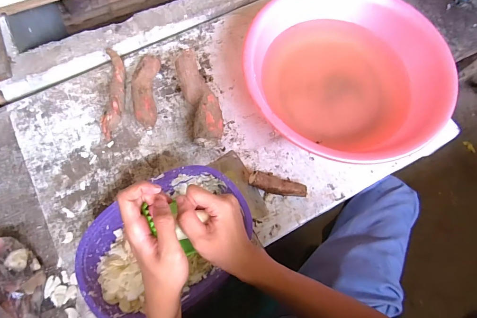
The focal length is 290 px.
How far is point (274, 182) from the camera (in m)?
0.574
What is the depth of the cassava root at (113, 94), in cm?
65.4
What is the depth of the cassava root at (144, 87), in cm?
65.2
